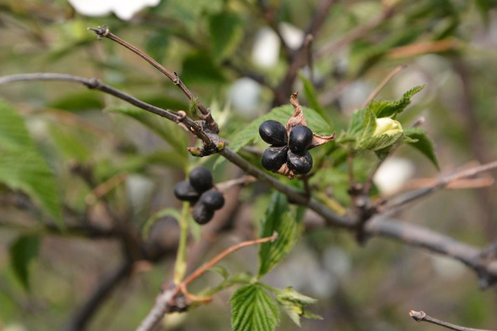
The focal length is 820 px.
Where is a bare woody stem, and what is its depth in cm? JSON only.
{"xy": [160, 68], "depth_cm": 20.6}
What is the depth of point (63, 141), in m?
0.415
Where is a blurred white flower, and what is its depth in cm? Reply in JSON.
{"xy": [393, 174], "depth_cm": 46.9}
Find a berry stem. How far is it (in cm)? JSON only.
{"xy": [182, 245], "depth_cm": 28.0}
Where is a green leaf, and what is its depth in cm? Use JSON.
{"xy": [283, 118], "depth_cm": 24.4}
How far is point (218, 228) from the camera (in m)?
0.439
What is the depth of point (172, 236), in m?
0.452
